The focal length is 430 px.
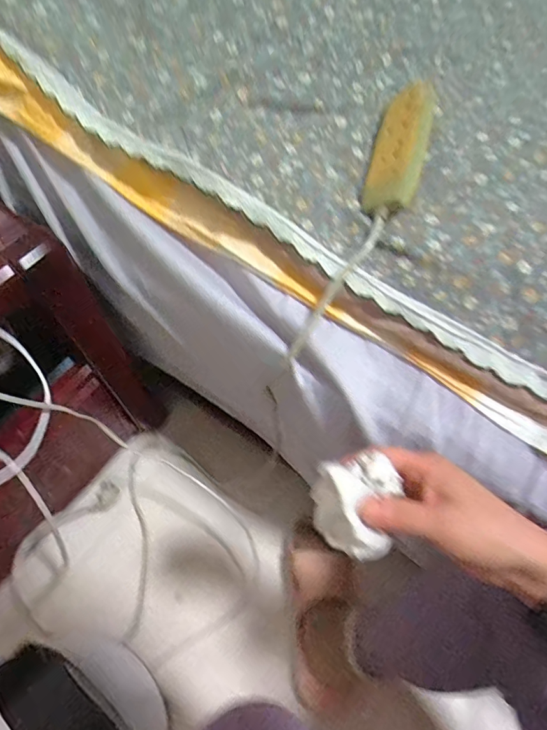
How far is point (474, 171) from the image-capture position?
0.45 meters

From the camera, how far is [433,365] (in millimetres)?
420

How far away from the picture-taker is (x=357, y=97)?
502mm

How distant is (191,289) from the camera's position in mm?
491

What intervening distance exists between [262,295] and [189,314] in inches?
4.29

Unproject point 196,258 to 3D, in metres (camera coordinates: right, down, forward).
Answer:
(-0.090, -0.124, 0.496)

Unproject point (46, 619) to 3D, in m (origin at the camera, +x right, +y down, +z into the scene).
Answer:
(-0.374, 0.419, 0.700)

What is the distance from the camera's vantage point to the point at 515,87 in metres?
0.53

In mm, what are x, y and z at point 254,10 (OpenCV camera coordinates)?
(-21, -401, 482)

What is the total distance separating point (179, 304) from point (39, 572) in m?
0.59

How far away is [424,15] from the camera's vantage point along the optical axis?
21.39 inches

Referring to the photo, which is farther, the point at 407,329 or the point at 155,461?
the point at 155,461

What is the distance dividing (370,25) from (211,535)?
2.687ft

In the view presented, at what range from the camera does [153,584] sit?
757 millimetres

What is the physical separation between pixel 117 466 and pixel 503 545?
752 millimetres

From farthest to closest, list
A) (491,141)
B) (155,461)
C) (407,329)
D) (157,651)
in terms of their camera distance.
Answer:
(155,461), (157,651), (491,141), (407,329)

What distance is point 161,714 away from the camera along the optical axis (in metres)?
0.65

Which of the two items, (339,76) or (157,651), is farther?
(157,651)

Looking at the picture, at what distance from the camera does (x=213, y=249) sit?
0.48 m

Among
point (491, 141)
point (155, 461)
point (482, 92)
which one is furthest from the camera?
point (155, 461)

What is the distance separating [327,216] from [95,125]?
0.28 metres

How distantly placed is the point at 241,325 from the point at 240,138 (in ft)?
0.65
